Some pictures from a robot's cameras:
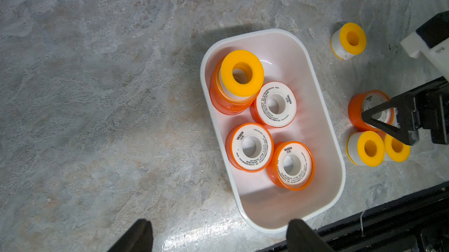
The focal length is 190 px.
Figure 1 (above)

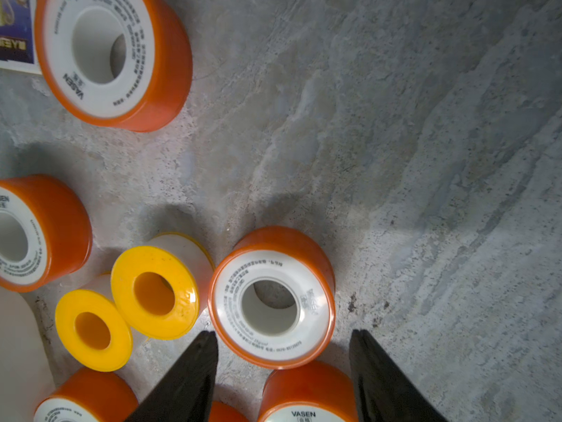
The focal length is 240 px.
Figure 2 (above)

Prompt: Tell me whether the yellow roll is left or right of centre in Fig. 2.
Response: left

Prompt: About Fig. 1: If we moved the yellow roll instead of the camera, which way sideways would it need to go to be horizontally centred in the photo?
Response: left

